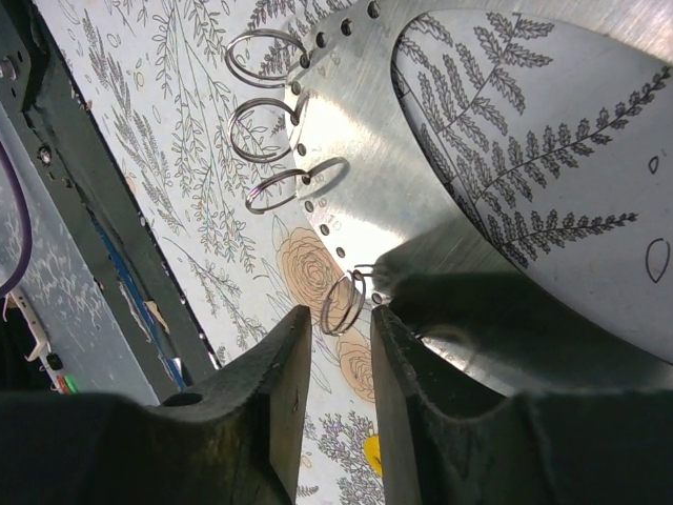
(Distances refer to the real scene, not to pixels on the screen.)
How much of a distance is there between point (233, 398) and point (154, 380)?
295 millimetres

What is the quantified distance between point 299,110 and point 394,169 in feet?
0.129

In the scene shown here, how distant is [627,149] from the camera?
9.0cm

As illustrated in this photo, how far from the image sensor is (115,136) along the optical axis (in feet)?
0.785

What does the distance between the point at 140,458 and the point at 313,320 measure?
0.148m

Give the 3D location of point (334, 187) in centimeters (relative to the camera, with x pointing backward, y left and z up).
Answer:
(-14.8, 0.0, 2.1)

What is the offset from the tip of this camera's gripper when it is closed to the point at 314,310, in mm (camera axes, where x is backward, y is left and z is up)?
(-31, 10, -3)

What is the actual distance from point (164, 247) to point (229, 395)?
19.1 cm

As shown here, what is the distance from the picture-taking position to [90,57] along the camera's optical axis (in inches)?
8.84

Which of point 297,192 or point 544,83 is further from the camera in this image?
point 297,192

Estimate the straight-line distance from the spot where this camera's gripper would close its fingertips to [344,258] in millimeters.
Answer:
20

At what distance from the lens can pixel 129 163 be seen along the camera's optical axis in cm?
23.9

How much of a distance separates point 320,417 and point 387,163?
129mm

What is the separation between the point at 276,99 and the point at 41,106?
0.718ft

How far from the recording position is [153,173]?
0.226 meters

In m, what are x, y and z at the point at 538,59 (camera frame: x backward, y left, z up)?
(-0.095, -0.043, 0.041)

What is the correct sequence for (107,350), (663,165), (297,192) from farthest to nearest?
1. (107,350)
2. (297,192)
3. (663,165)

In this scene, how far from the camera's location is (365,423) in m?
0.186

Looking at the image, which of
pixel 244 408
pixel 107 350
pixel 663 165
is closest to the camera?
pixel 244 408

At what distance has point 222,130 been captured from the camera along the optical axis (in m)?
0.176

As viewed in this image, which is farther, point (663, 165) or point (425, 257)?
point (425, 257)

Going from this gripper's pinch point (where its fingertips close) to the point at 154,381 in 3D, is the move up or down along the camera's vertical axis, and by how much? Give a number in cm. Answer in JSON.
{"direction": "down", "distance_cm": 7.6}

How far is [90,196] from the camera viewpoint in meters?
0.290

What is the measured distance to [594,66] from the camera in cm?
8.9

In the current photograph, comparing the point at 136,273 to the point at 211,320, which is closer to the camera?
the point at 211,320

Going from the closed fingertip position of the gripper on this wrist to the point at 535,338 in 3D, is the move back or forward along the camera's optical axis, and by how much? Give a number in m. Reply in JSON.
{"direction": "back", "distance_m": 0.030}

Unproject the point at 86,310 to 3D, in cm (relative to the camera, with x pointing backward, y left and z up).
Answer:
(-39.0, 21.4, -5.0)
